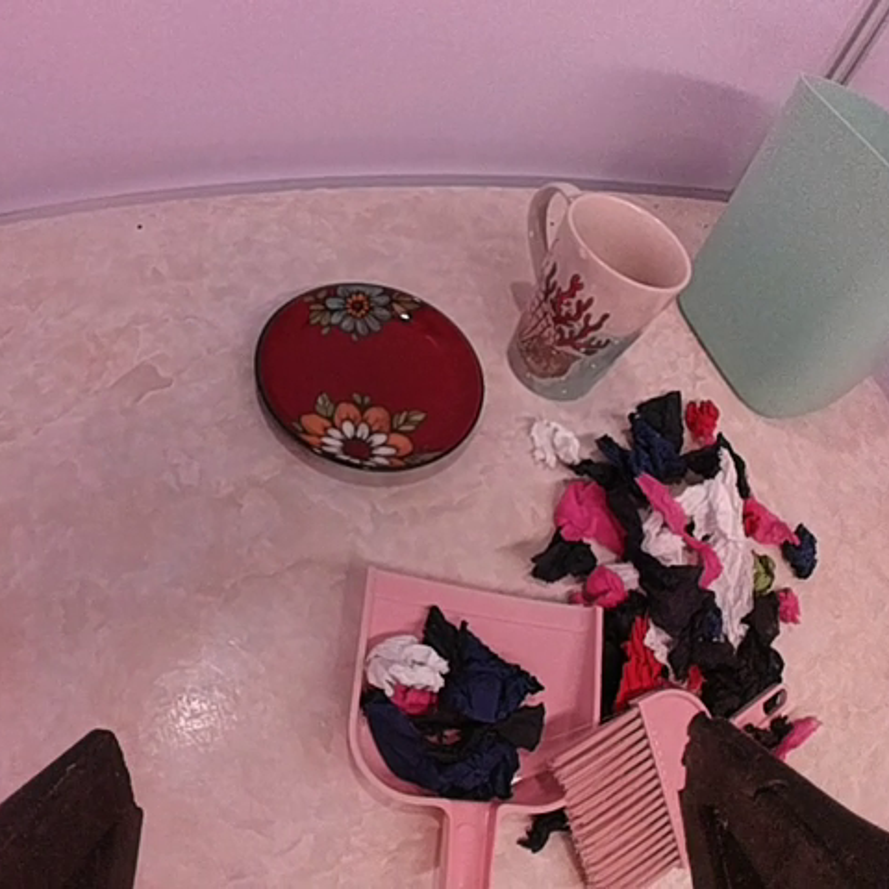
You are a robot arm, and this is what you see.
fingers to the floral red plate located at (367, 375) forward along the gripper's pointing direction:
36.9 centimetres.
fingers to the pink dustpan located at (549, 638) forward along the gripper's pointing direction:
21.8 centimetres.
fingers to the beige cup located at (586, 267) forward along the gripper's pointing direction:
33.1 centimetres.
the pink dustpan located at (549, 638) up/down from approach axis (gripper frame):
Down by 17.6 centimetres.
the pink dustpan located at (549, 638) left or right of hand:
Right.
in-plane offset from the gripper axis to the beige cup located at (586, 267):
Right by 11.5 centimetres, then up by 1.7 centimetres.
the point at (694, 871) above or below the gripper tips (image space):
Below.
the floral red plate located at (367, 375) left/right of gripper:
Left.
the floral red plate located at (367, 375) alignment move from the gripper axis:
Left by 2.2 centimetres, then down by 6.9 centimetres.
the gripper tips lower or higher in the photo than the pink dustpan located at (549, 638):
Lower.
